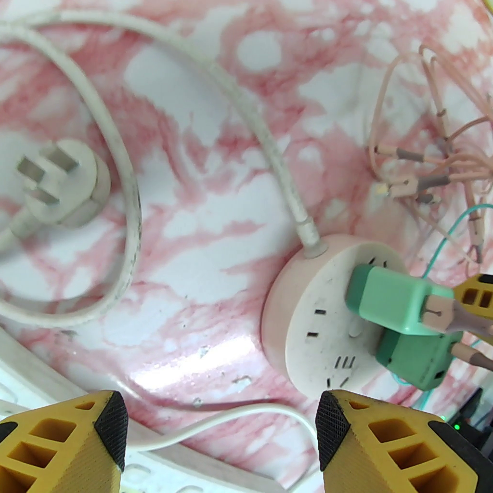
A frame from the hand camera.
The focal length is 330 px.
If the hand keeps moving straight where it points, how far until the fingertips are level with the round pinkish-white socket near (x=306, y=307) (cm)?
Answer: About 6.3 centimeters, forward only.
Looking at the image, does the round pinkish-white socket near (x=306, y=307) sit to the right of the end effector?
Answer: yes
